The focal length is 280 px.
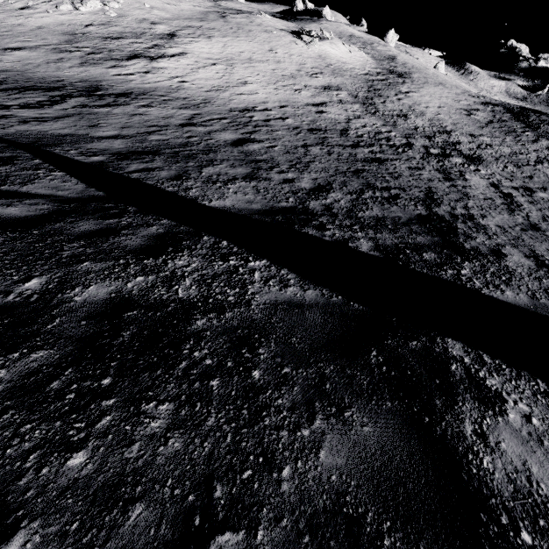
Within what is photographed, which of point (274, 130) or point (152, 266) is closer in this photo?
point (152, 266)

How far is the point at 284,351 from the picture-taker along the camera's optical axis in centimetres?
271

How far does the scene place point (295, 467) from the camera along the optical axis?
1.72 m

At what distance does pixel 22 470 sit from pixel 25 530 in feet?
1.03

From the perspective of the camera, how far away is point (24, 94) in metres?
13.4

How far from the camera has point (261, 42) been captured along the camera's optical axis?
29.2 meters

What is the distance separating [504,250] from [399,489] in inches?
288

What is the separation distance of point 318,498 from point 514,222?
11.0 m

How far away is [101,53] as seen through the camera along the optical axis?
65.6 feet

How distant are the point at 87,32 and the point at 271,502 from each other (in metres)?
33.7

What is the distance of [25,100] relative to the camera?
12.8 metres

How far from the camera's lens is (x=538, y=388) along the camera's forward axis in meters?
2.93

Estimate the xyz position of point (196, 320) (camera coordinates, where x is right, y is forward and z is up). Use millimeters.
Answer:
(-823, 2938, -481)

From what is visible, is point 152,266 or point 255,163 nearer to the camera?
point 152,266

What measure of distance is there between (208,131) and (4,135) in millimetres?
7065

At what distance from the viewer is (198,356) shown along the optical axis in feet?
8.07

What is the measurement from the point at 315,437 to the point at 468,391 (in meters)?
1.66

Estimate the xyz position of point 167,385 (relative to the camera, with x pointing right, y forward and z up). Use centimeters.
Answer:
(-81, 212, -84)

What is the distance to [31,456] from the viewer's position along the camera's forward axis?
154cm

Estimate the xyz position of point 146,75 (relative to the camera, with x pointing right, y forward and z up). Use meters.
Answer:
(-8.56, 18.57, 13.23)

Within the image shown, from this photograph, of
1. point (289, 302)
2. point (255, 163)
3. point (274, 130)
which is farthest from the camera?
point (274, 130)

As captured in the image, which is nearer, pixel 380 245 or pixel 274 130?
pixel 380 245

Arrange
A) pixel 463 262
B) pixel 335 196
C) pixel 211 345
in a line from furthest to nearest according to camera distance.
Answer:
pixel 335 196
pixel 463 262
pixel 211 345
